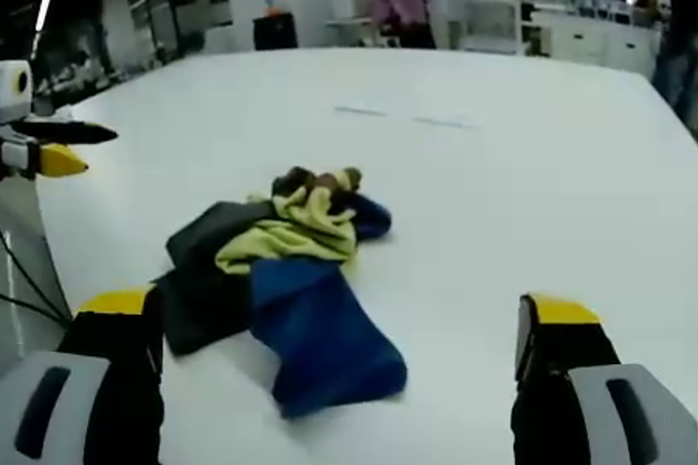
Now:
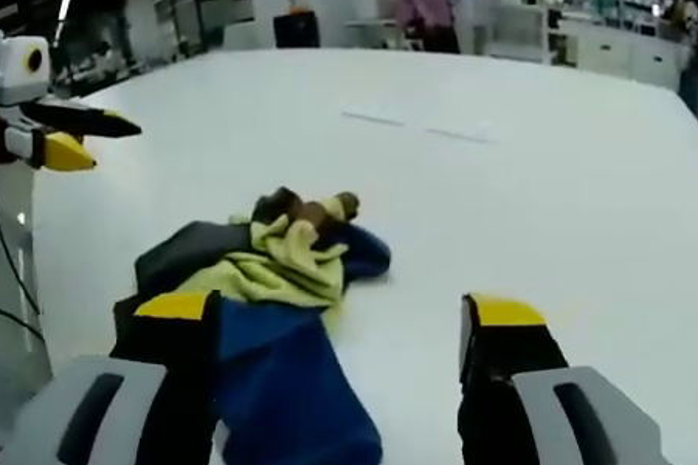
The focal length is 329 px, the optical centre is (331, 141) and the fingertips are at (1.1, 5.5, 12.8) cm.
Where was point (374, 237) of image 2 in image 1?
[375, 204]
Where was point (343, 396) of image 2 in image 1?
[367, 329]
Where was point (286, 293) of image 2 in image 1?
[311, 248]
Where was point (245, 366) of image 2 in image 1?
[280, 310]
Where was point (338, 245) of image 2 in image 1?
[348, 211]
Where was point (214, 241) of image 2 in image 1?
[242, 214]
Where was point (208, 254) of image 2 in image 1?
[238, 225]
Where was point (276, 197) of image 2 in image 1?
[290, 176]
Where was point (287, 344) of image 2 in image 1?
[313, 291]
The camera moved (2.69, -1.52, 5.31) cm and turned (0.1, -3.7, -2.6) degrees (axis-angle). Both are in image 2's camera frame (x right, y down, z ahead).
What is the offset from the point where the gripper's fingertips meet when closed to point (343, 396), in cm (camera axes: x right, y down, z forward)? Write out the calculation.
Match in image 1: (367, 329)
Lens distortion: too large to triangulate
Depth ≈ 15.6 cm
Right of the camera ≈ 0.7 cm
Down from the camera ≈ 15.4 cm
From the fingertips = (right, down, depth) - fingertips = (0.7, 15.4, 15.6) - (1.1, 5.5, 12.8) = (-0.4, 9.9, 2.8) cm
Would the fingertips close on that exact spot? no
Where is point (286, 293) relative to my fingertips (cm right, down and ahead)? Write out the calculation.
Match in image 1: (311, 248)
Lens distortion: too large to triangulate
Depth ≈ 20.4 cm
Right of the camera ≈ -3.1 cm
Down from the camera ≈ 10.3 cm
From the fingertips = (right, down, depth) - fingertips = (-3.1, 10.3, 20.4) - (1.1, 5.5, 12.8) = (-4.2, 4.8, 7.6) cm
Would the fingertips close on that exact spot? no
